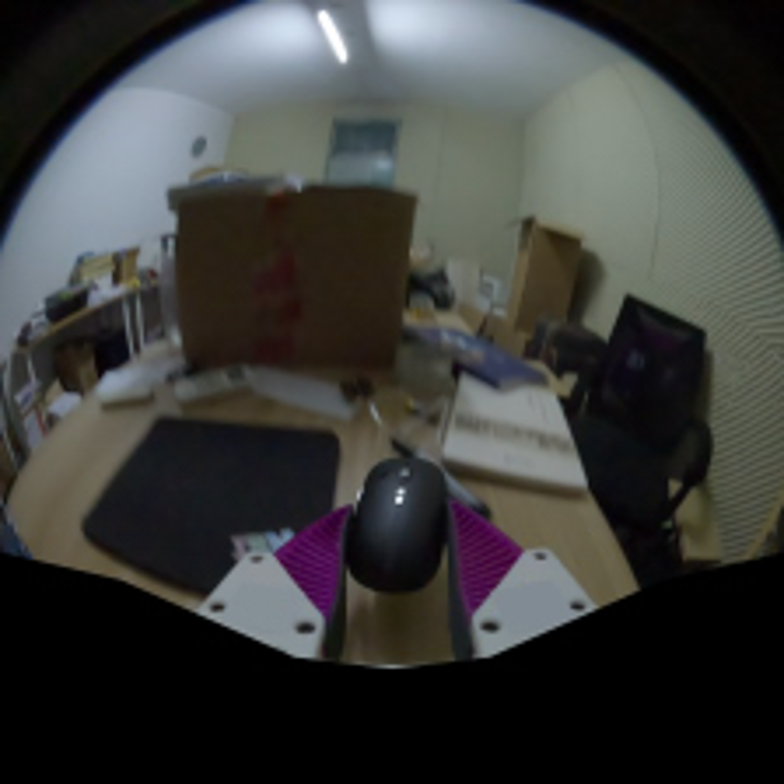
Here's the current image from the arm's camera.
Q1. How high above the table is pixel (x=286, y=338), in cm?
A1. 5.2 centimetres

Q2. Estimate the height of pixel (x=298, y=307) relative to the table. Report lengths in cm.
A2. 10.5 centimetres

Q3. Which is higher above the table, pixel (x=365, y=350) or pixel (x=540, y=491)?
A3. pixel (x=365, y=350)

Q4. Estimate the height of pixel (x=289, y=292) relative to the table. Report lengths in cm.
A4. 13.0 centimetres

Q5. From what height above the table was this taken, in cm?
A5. 21.1 centimetres

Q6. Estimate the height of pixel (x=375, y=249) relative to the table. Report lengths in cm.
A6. 20.3 centimetres

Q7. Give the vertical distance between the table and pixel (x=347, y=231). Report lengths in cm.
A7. 23.0 centimetres

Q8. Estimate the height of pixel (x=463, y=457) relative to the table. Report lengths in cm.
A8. 1.7 centimetres

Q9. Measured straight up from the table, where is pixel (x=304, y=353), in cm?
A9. 2.5 centimetres

